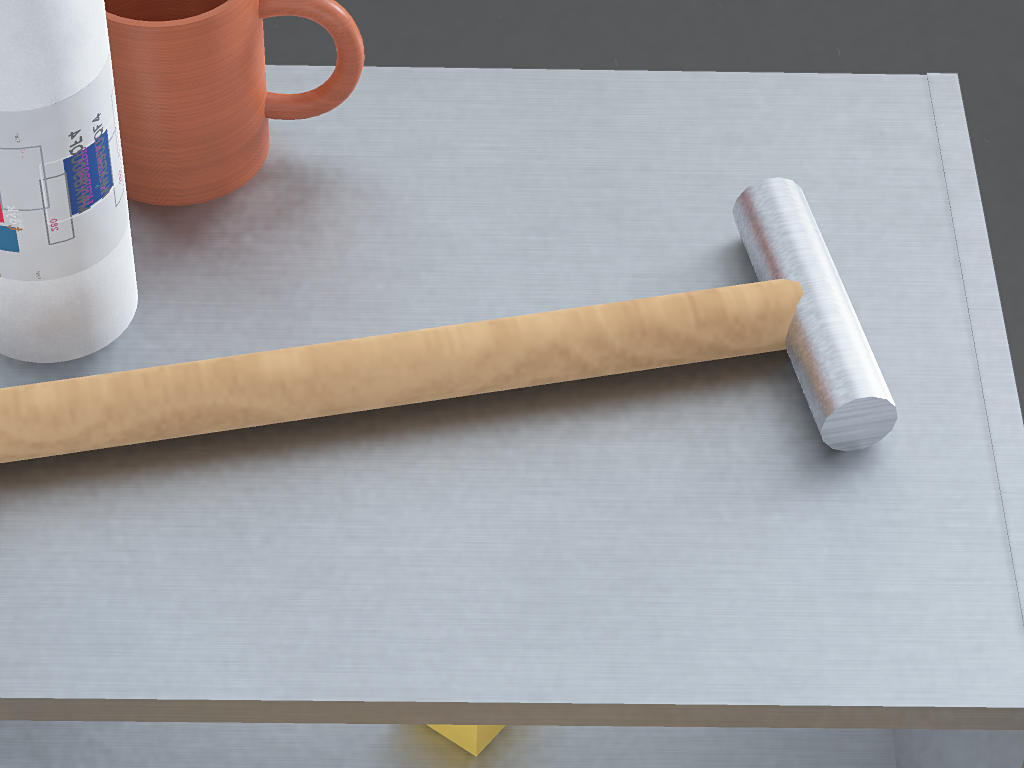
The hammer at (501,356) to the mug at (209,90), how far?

approximately 148 mm

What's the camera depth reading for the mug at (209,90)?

approximately 927 mm

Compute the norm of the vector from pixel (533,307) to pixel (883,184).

approximately 149 mm

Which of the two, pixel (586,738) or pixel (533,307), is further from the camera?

pixel (586,738)

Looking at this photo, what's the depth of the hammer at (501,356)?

approximately 883 mm

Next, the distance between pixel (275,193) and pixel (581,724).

approximately 256 mm

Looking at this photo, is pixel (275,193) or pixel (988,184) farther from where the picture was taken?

pixel (988,184)

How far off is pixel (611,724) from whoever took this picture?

approximately 820 mm

